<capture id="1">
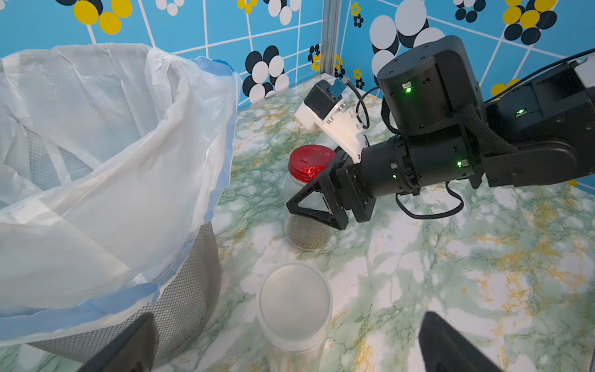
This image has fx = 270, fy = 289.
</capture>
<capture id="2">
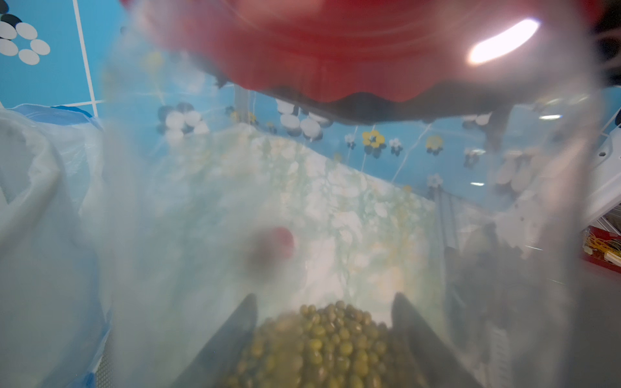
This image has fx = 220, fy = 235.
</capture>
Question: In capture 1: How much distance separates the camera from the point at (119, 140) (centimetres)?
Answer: 31.8 cm

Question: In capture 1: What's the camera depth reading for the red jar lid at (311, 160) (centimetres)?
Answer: 34.5 cm

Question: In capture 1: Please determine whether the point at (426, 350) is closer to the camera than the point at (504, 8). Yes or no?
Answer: yes

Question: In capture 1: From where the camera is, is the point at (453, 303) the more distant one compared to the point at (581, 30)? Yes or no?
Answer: no

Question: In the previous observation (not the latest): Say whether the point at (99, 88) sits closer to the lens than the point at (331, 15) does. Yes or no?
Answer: yes

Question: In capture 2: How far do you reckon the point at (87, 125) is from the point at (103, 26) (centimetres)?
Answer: 39.4 cm

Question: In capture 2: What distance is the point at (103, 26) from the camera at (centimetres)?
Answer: 40.0 cm

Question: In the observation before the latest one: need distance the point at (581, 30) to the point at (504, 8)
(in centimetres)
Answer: 12.3 cm

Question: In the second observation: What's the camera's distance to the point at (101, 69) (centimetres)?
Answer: 41.8 cm

